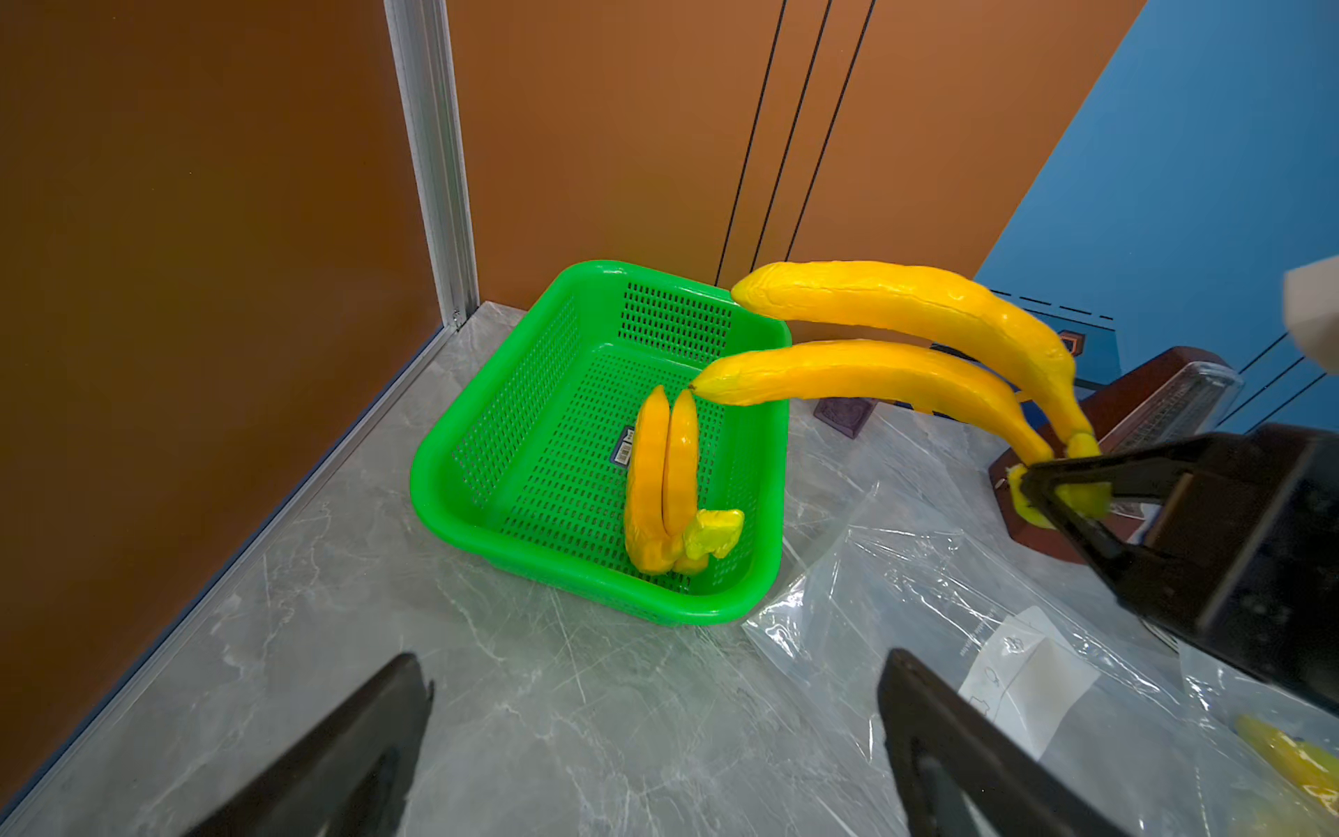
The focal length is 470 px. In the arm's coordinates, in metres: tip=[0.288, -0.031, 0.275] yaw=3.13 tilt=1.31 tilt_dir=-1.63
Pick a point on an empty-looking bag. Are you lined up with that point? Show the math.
Empty-looking bag: pixel (941, 602)
Where the gripper would land if it went straight down: below the picture
Error right in the picture ≈ 0.305 m
Error up in the picture ≈ 0.165 m
Picture right, in the arm's axes = (cos(yaw), sin(yaw)) = (cos(3.13), sin(3.13)) = (-1.000, 0.012)
Picture up, in the arm's axes = (-sin(yaw), cos(yaw)) = (-0.012, -1.000)
Move = error right × picture right + error up × picture up = 0.305 × (-1.000, 0.012) + 0.165 × (-0.012, -1.000) = (-0.307, -0.161) m
New position = tip + move = (0.288, -0.031) + (-0.307, -0.161) = (-0.019, -0.192) m
Distance to move = √((-0.307)² + (-0.161)²) = 0.347 m
Lined up (within 0.02 m)? 0.347 ≥ 0.02, so no
